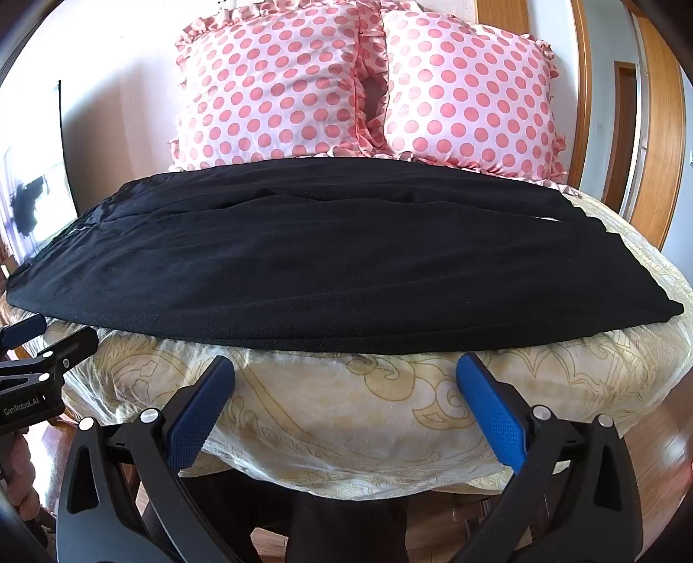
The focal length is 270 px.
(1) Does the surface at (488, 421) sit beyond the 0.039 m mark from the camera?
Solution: yes
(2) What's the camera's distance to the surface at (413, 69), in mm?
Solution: 381 mm.
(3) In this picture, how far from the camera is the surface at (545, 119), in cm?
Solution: Somewhere near 36.2 cm.
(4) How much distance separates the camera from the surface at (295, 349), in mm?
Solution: The depth is 115 mm.
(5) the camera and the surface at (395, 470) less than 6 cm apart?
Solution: no
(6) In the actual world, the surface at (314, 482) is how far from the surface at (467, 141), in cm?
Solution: Just about 53.7 cm.
